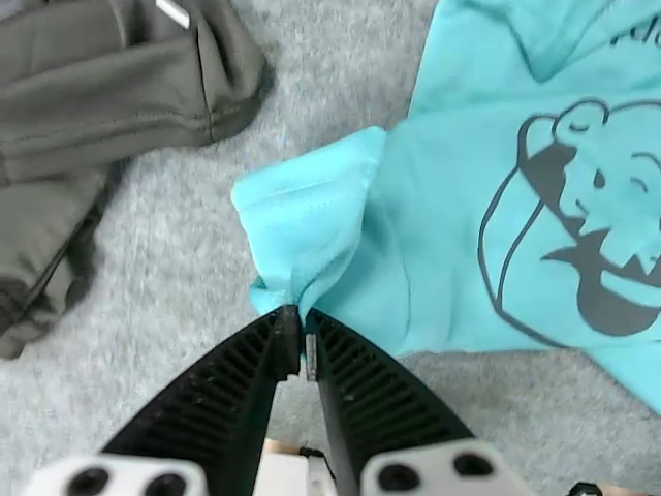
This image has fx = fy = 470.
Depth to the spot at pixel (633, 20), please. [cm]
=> 20.4 centimeters
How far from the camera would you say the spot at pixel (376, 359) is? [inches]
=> 4.2 inches
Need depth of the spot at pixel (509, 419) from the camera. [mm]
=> 277 millimeters
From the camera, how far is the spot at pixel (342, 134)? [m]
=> 0.231 meters
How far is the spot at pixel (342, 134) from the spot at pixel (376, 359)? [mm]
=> 148 millimeters
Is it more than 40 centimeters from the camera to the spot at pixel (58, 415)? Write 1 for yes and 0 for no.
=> 0
